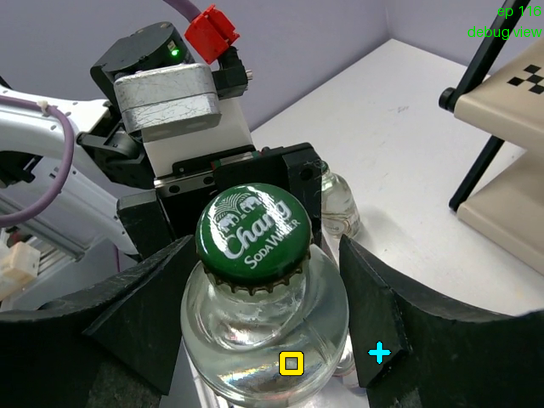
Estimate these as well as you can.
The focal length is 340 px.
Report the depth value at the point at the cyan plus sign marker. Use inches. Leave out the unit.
3.4
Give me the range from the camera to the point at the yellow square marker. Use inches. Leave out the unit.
4.4
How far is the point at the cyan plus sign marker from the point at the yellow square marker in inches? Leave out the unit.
1.4
